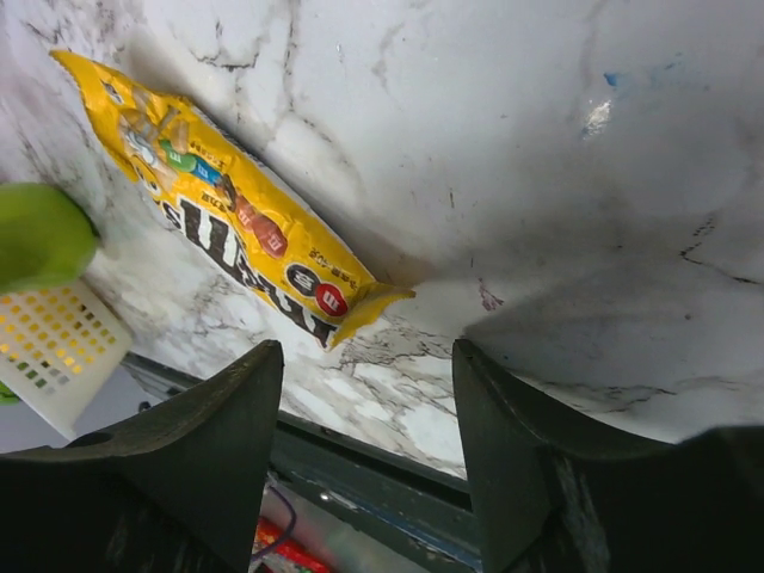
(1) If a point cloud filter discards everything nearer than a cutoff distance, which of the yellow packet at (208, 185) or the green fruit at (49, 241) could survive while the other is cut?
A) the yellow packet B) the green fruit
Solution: B
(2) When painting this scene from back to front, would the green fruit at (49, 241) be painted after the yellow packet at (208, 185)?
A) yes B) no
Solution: B
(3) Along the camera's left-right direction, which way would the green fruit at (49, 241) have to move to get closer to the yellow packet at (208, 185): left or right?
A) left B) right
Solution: B
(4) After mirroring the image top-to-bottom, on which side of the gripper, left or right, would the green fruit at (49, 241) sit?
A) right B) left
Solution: B
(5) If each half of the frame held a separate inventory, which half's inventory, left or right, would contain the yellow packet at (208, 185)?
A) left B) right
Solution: A
